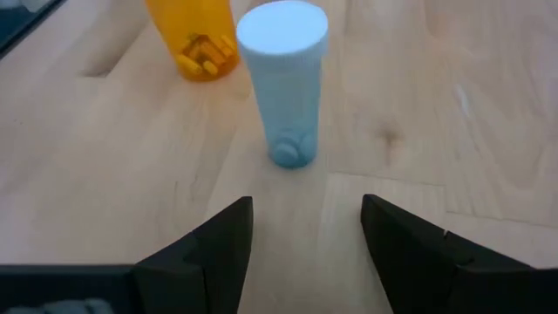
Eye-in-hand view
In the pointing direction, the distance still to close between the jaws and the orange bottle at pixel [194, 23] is 0.051 metres.
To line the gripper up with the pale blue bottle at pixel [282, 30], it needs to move 0.010 metres left.
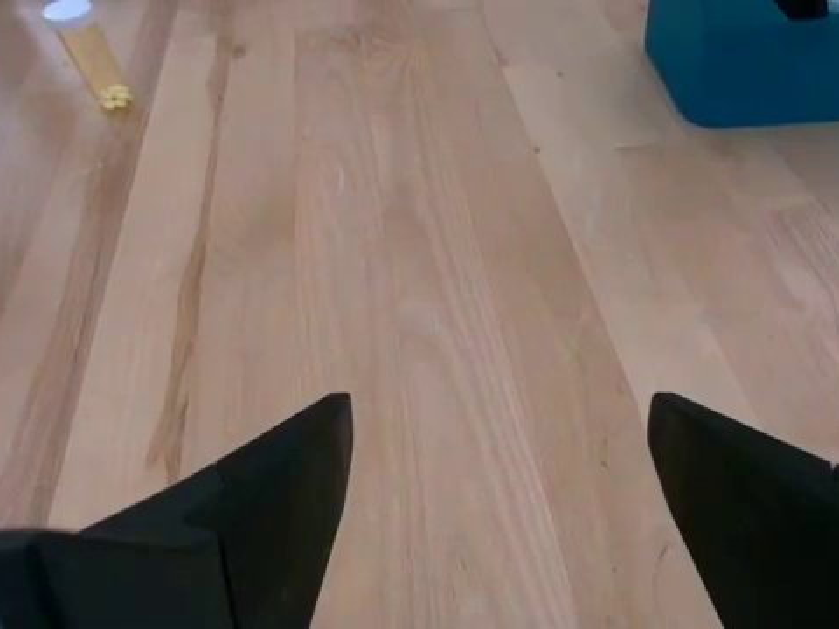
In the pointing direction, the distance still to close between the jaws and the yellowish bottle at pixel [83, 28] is 0.264 metres.
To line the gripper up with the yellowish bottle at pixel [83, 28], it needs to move 0.219 metres left.
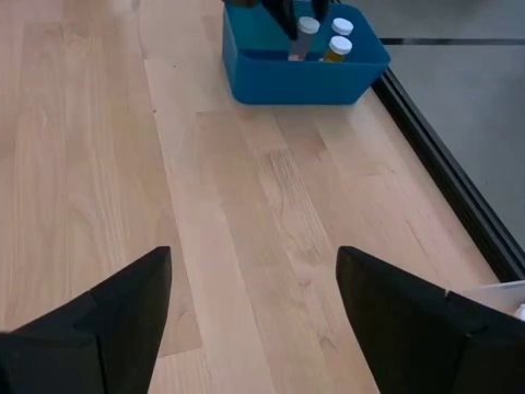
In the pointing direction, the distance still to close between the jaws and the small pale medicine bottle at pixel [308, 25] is 0.375 metres.
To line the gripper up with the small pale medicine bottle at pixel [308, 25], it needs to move 0.097 metres right.
